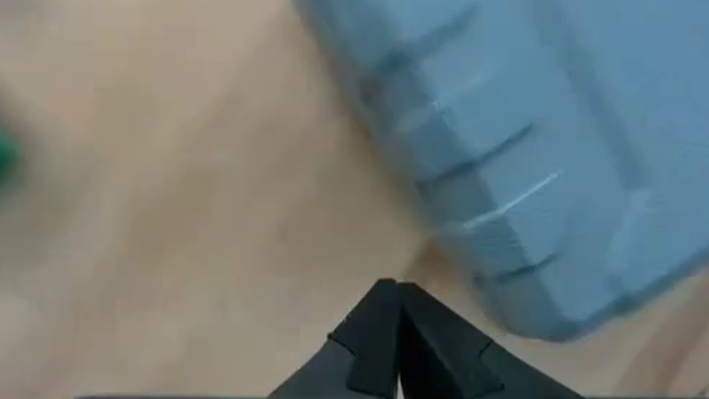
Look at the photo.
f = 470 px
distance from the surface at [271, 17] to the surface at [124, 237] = 80mm
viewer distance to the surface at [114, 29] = 136mm
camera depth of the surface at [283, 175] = 145mm
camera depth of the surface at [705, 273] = 166mm
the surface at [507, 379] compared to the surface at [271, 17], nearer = The surface at [507, 379]
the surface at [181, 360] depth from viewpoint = 145mm
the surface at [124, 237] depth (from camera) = 141mm
